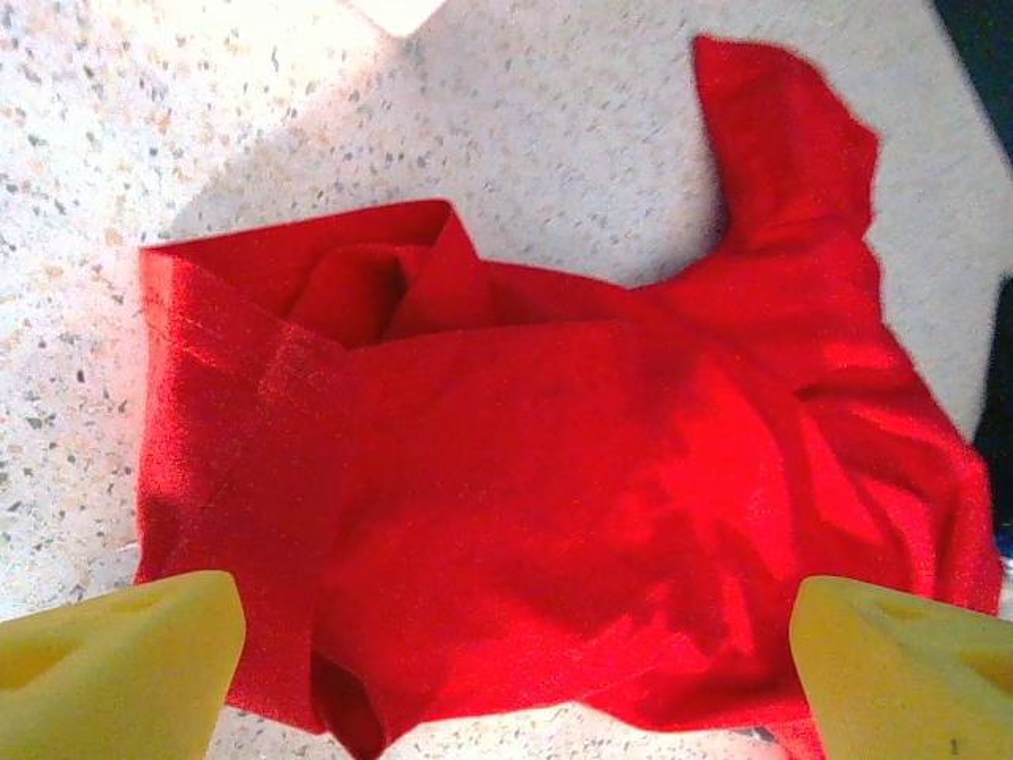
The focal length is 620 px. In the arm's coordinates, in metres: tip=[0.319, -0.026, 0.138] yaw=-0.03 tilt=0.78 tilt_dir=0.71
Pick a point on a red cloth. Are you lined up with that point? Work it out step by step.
Red cloth: at (486, 486)
Spot straight below the gripper: (337, 518)
Offset right in the image ≈ 0.044 m
Offset up in the image ≈ 0.004 m
Image right, in the arm's axes = (cos(yaw), sin(yaw)) = (cos(-0.03), sin(-0.03)) = (1.000, -0.030)
Image up, in the arm's axes = (-sin(yaw), cos(yaw)) = (0.030, 1.000)
Move = offset right × image right + offset up × image up = 0.044 × (1.000, -0.030) + 0.004 × (0.030, 1.000) = (0.044, 0.003) m
Target = tip + move = (0.319, -0.026) + (0.044, 0.003) = (0.363, -0.023) m
Length of the move = √(0.044² + 0.003²) = 0.044 m
Lined up (within 0.02 m)? 0.044 ≥ 0.02, so no
